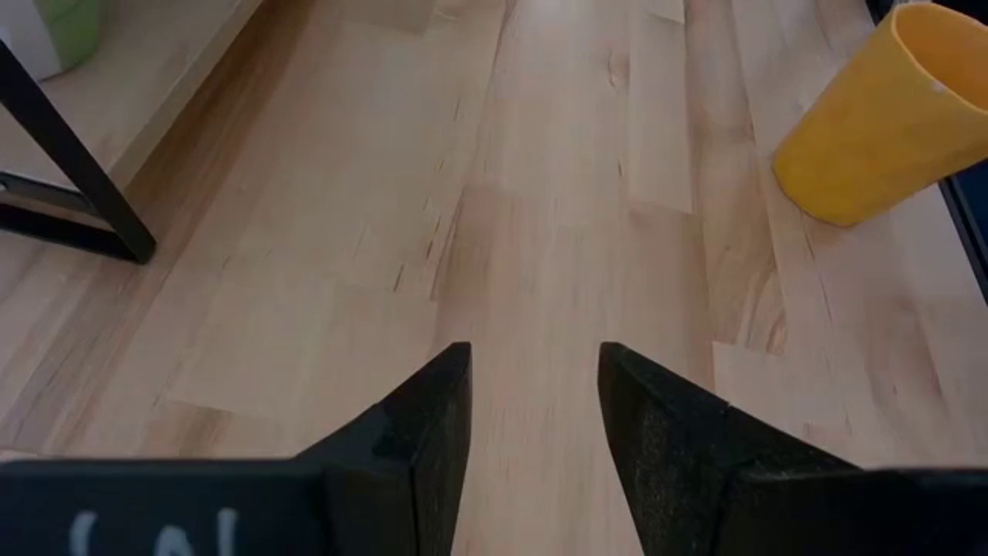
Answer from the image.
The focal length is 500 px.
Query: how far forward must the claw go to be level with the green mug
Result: It's 9.8 cm.
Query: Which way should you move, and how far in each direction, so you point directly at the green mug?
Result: Correction is 16.8 cm left and 8.0 cm up.
